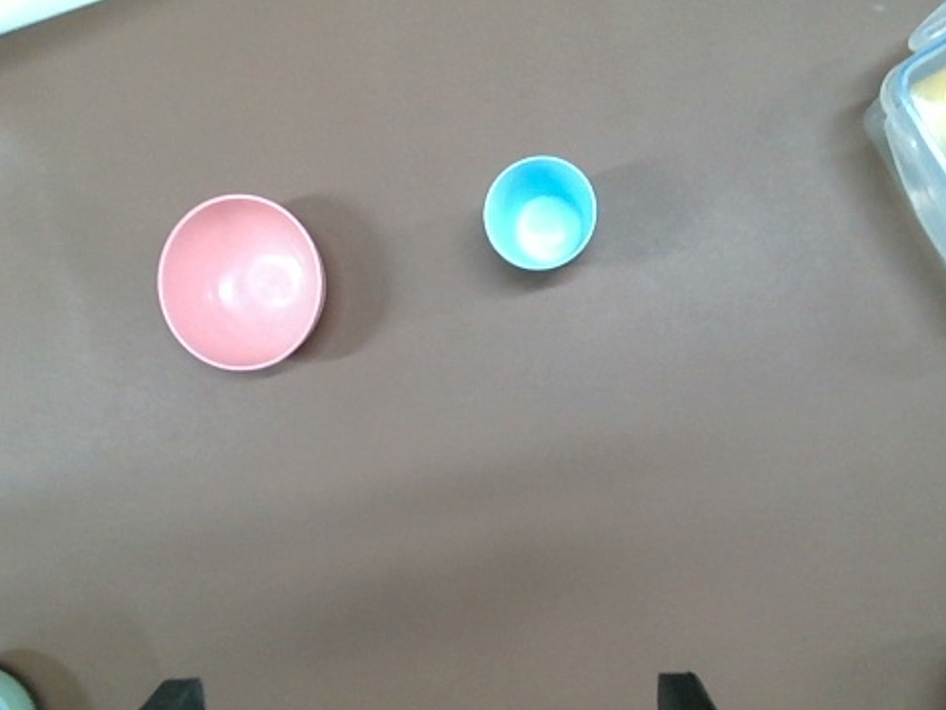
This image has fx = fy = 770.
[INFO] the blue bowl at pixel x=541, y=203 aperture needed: 0.08 m.
